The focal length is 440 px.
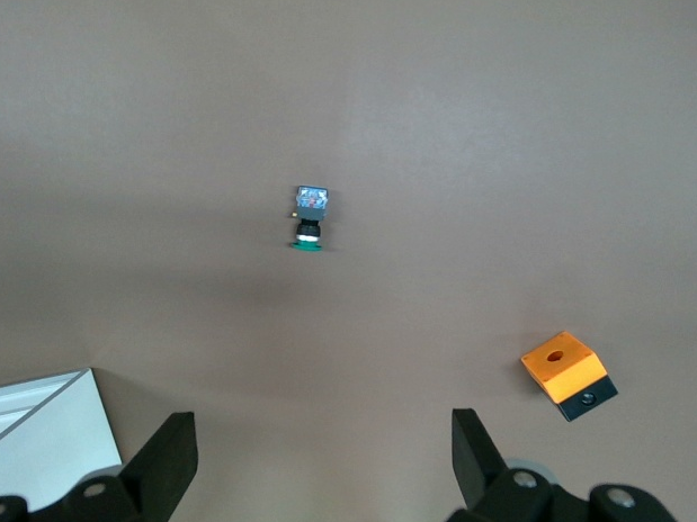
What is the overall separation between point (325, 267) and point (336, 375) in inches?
6.01

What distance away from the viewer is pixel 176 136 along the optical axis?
0.533 metres

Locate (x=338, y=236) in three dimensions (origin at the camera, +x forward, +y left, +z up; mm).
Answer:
(558, 13, 31)

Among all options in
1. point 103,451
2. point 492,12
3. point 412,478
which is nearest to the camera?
point 492,12

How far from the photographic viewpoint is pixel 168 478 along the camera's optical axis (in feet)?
0.419

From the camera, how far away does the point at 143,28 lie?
50.7 centimetres

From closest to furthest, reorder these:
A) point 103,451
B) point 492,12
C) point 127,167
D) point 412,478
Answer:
1. point 492,12
2. point 127,167
3. point 103,451
4. point 412,478

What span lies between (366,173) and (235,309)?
24.7 cm

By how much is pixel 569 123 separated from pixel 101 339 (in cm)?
66.5

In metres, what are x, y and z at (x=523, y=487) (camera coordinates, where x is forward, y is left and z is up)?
(0.100, -0.041, -0.053)

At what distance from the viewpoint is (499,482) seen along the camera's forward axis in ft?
0.345

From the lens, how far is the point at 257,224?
1.822ft

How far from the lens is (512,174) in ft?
1.769

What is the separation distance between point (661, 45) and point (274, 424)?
2.257 feet

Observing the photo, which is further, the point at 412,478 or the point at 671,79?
the point at 412,478

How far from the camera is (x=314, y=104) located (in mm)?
523

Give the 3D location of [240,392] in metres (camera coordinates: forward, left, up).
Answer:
(0.604, 0.150, -0.182)

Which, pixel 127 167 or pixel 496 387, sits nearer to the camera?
pixel 127 167

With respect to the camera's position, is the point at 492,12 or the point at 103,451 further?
the point at 103,451

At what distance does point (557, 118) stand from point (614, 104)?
6.9cm

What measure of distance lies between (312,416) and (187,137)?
40.6cm

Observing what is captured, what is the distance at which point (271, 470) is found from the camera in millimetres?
632

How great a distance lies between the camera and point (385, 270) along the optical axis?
1.860ft
